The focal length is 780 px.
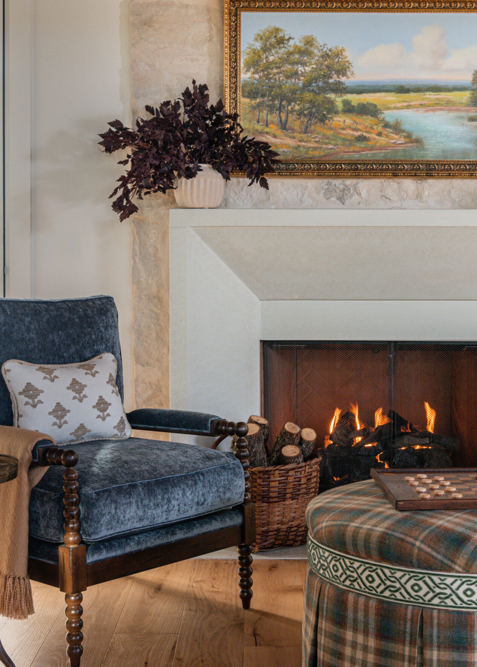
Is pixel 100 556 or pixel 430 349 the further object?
pixel 430 349

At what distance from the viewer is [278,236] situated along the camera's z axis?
326 cm

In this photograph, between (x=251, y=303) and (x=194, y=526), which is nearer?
(x=194, y=526)

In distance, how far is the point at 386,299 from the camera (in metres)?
3.39

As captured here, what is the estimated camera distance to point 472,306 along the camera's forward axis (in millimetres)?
3373

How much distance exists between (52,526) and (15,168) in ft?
6.00

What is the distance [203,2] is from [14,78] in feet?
2.98

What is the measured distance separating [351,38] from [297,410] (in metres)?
1.67

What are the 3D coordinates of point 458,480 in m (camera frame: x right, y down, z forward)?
(0.62, 0.41, 2.22)

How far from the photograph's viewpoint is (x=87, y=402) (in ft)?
8.72

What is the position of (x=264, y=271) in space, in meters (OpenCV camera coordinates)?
(0.11, -0.27, 3.34)

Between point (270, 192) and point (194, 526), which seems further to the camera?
point (270, 192)

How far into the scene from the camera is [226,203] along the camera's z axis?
343cm

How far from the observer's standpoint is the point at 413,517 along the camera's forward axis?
1.91 m

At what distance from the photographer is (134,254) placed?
348 centimetres

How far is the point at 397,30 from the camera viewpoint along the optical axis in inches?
131

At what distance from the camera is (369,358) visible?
11.4ft

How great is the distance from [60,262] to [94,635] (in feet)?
5.42

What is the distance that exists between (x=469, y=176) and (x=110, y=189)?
5.23 feet

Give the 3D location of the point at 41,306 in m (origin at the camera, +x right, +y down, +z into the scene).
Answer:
(-0.71, -0.10, 2.83)

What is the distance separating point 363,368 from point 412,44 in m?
1.45
